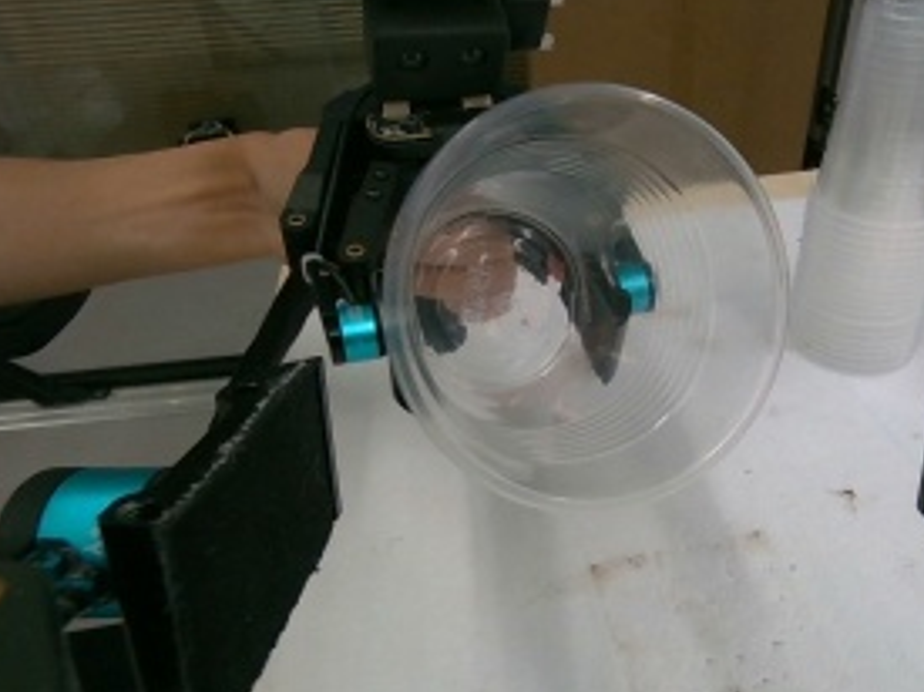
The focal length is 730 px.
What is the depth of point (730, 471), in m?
0.335
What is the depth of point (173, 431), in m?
1.394
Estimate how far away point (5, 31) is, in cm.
208.5
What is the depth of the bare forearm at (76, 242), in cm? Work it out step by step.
Actual size: about 5.9 cm
Edges: (71, 161), (80, 288)
Apparent size = sqrt((80 - 71)^2 + (288 - 161)^2) = 127 px
Depth = focal length * actual size / apparent size = 730 * 5.9 / 127 = 33.9 cm
